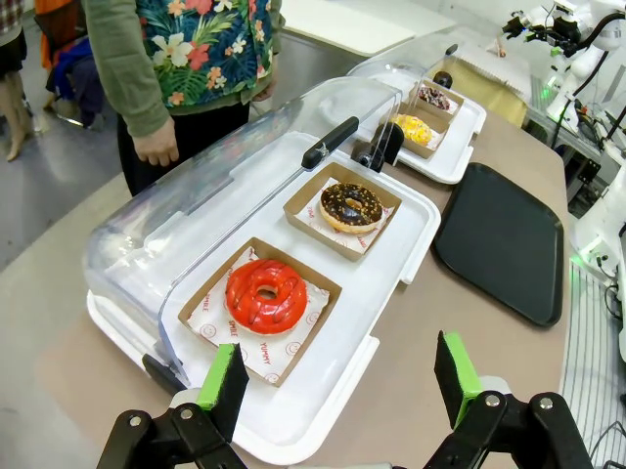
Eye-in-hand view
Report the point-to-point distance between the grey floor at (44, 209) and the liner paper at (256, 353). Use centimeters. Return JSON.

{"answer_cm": 168.0}

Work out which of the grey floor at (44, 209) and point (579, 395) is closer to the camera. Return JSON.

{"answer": "point (579, 395)"}

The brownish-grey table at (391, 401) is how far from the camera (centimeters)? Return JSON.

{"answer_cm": 37.5}

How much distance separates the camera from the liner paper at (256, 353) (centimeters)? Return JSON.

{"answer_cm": 37.5}

